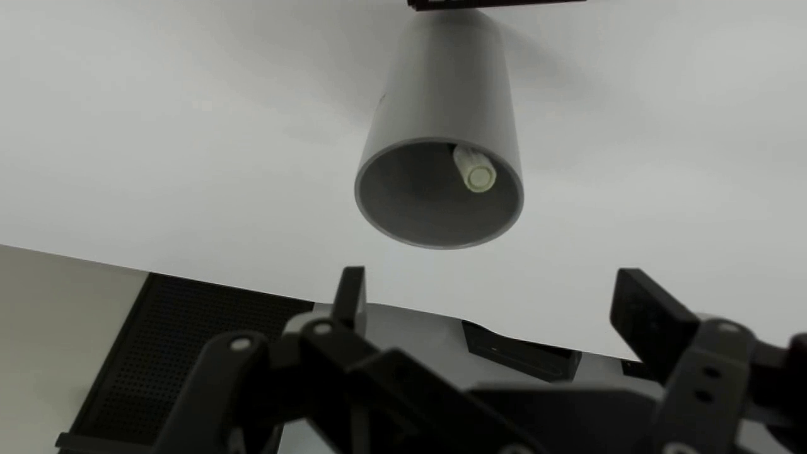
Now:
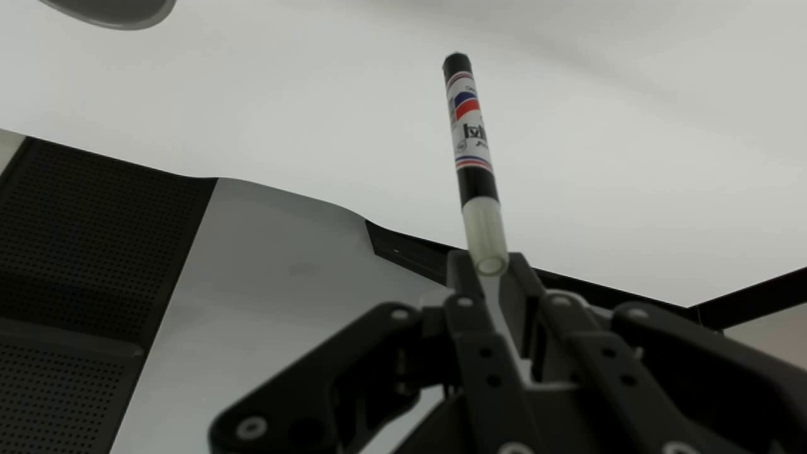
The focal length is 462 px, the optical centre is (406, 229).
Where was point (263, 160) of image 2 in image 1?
[403, 289]
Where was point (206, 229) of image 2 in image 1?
hidden
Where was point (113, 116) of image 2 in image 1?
[277, 264]
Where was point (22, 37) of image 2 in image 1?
[223, 214]
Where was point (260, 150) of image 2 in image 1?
[404, 281]
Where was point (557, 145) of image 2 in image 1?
[693, 258]
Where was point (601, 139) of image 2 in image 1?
[737, 250]
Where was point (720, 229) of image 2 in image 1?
out of view
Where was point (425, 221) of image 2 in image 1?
[549, 328]
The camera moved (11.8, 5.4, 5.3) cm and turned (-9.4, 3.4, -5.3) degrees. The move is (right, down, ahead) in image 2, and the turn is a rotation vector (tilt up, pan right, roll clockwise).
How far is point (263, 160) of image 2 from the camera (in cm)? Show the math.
Match in image 1: (403, 289)
Lens distortion: small
Without the rotation = (403, 289) rotated by (9.4, -3.4, 5.3) degrees = (374, 211)
Shift in x = 374 - 263 = 111 px
Pixels from centre = 374 - 406 = -32 px
Depth = (focal length · move right - pixels from centre · move ahead) / shift = (462 · 11.8 - (-32) · 5.3) / 111 = (5451.6 - (-169.6)) / 111 = 5621.2 / 111 = 50.6 cm
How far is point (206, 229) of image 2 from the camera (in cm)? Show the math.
Match in image 1: hidden, so can't triangulate
Depth by eye ≈ 85.8 cm
